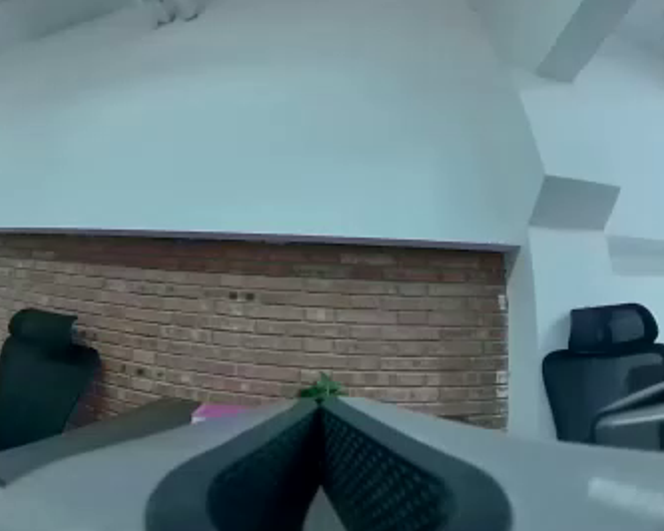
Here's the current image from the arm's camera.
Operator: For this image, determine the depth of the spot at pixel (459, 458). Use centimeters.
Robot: 6.7 cm
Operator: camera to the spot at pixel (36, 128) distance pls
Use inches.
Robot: 45.2 in
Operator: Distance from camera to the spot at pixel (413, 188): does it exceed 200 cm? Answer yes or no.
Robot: no
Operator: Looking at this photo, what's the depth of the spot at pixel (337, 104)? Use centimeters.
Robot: 114.9 cm
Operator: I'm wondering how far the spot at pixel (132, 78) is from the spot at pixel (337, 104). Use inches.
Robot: 43.5 in
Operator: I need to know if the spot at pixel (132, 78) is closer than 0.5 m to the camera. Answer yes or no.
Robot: no
